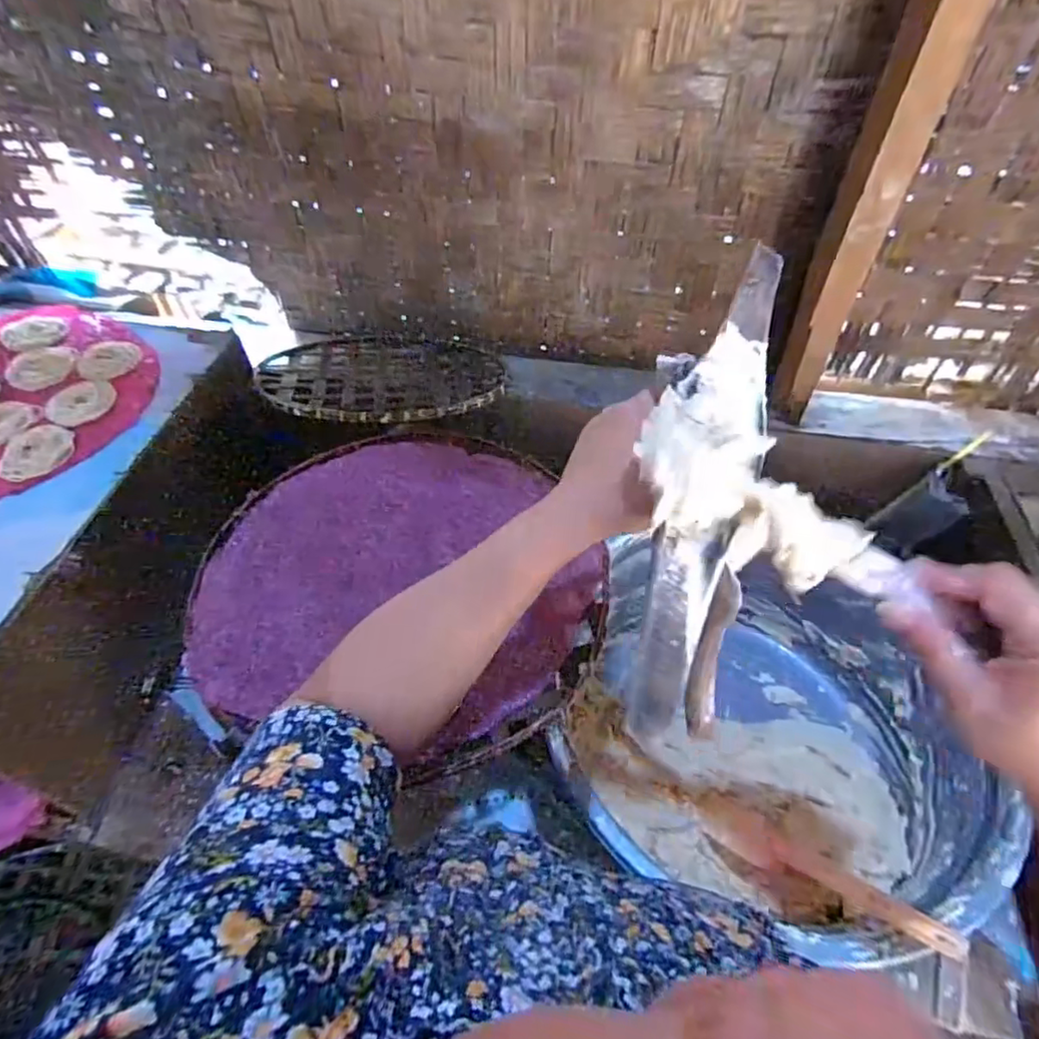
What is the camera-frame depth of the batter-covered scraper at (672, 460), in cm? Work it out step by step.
Edges: (753, 251), (709, 722)
True size across the view: about 24.3 cm
Size in the image = sqrt((753 - 709)^2 + (722 - 251)^2) = 473 px
Focal length: about 610 px
Depth = focal length * true size / size in the image = 610 * 24.3 / 473 = 31.3 cm
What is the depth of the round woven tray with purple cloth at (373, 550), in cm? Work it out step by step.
Edges: (187, 608), (605, 608)
True size across the view: about 40.6 cm
Size in the image = 605 - 187 = 418 px
Depth = focal length * true size / size in the image = 610 * 40.6 / 418 = 59.2 cm
